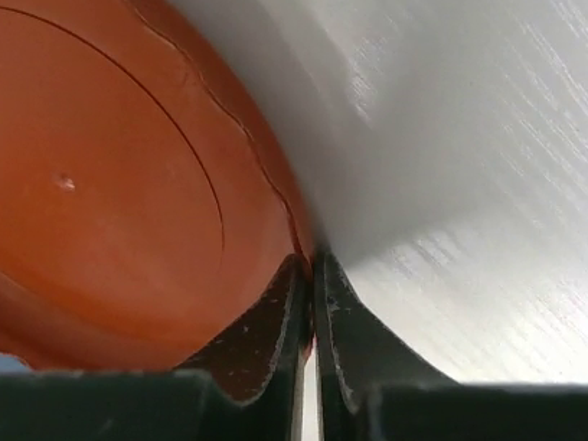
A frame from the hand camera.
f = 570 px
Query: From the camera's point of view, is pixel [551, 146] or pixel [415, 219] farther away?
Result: pixel [415, 219]
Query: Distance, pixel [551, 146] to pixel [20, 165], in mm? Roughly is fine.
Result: 137mm
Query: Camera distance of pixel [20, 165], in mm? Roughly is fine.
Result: 160mm
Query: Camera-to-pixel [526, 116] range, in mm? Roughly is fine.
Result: 104mm
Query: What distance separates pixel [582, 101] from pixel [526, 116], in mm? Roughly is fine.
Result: 10mm
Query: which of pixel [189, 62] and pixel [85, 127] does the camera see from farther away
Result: pixel [85, 127]
